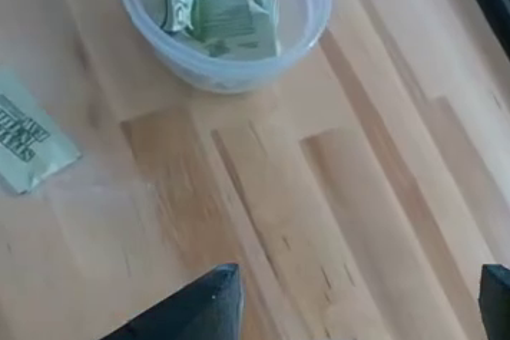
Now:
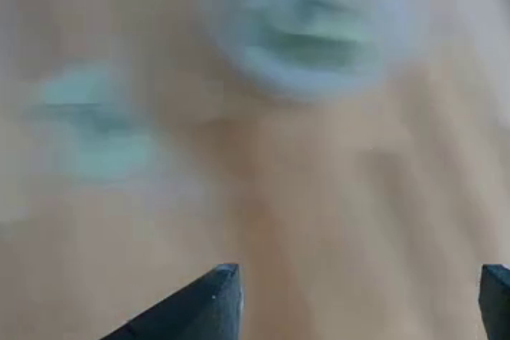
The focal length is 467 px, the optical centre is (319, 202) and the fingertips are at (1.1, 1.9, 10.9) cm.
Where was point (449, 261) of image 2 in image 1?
[394, 237]
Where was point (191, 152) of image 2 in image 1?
[118, 151]
